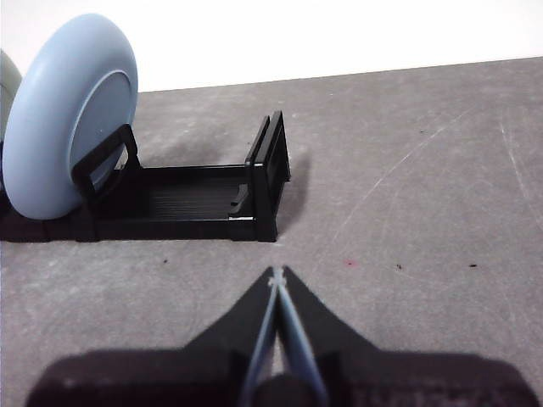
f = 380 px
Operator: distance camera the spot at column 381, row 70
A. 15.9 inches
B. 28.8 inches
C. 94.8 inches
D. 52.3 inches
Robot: B. 28.8 inches
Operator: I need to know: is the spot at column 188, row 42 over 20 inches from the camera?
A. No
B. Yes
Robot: B. Yes
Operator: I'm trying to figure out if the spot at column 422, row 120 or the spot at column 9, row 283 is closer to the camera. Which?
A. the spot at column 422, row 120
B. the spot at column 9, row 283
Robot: B. the spot at column 9, row 283
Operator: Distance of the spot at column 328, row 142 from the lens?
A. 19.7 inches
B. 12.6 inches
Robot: A. 19.7 inches
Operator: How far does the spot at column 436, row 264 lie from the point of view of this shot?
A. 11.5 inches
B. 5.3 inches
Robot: A. 11.5 inches
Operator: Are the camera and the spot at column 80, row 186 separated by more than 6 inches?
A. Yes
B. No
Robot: A. Yes
